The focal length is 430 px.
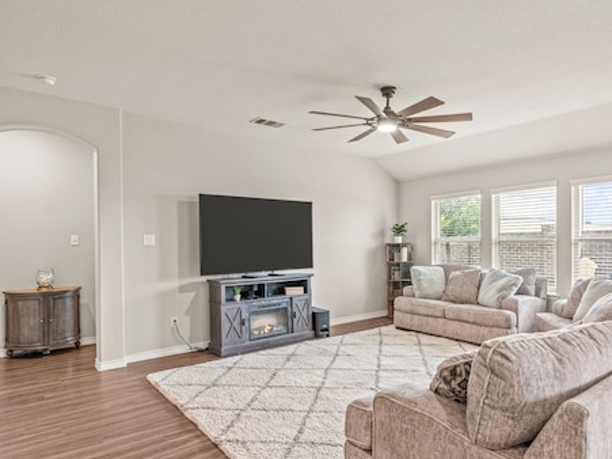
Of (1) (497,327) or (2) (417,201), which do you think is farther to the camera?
(2) (417,201)

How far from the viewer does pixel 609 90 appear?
3.90 meters

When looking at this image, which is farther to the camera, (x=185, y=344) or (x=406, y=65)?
(x=185, y=344)

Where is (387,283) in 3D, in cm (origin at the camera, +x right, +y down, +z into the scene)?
(142, 93, 727)

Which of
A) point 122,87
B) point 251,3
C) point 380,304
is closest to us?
point 251,3

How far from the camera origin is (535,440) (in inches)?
52.7

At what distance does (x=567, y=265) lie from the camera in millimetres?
5313

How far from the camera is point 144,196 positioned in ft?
16.2

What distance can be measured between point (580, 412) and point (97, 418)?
3.24 metres

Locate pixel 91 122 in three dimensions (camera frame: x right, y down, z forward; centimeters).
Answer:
(-214, -107, 452)

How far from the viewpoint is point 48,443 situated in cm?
288

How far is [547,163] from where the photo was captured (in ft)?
18.3

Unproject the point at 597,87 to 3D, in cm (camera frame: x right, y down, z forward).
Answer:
(271, -131, 383)

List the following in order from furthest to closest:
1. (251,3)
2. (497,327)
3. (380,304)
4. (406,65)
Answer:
(380,304)
(497,327)
(406,65)
(251,3)

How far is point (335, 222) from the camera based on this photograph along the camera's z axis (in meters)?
6.62

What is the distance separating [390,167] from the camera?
7.22m

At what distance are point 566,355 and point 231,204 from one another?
14.2 ft

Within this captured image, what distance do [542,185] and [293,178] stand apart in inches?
135

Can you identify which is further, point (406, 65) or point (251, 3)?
point (406, 65)

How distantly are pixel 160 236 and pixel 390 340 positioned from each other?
304 centimetres

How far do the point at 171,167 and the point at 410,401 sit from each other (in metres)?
4.20

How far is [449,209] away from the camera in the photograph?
688 cm

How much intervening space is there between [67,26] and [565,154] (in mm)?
5480
